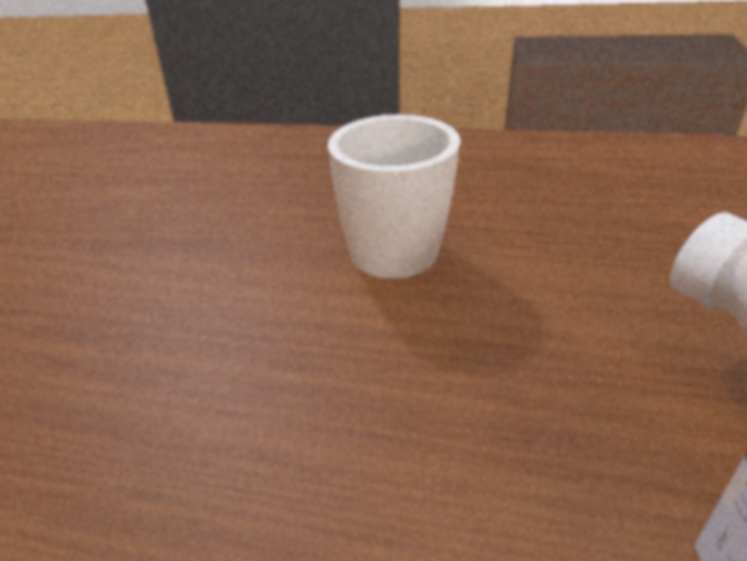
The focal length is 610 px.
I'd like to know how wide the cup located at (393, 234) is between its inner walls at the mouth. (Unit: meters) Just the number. 0.047
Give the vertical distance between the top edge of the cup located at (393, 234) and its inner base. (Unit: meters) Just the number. 0.053
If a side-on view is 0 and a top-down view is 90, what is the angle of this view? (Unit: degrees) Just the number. 37
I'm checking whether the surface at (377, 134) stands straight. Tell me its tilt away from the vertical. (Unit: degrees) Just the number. 2
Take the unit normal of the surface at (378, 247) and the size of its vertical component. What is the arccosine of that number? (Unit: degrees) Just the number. 81
